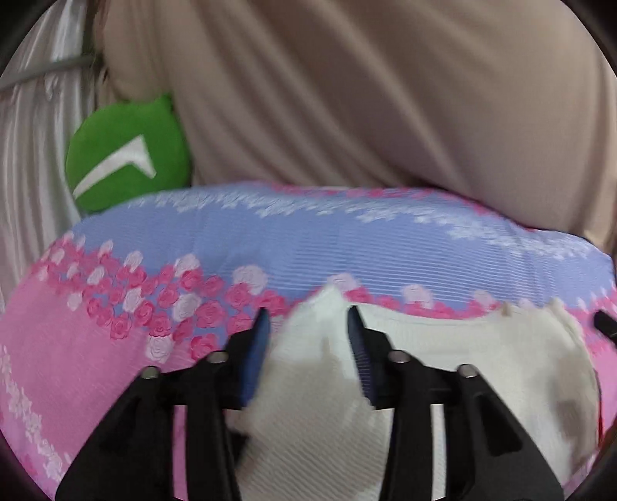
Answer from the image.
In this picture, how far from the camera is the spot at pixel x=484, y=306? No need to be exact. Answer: about 0.23 m
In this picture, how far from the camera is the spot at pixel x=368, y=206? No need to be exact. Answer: about 0.35 m
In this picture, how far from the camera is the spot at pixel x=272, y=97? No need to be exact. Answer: about 0.36 m
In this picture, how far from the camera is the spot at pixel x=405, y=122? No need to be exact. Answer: about 0.33 m
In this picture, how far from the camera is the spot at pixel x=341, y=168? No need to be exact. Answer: about 0.46 m
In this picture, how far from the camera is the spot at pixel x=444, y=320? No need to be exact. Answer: about 0.22 m
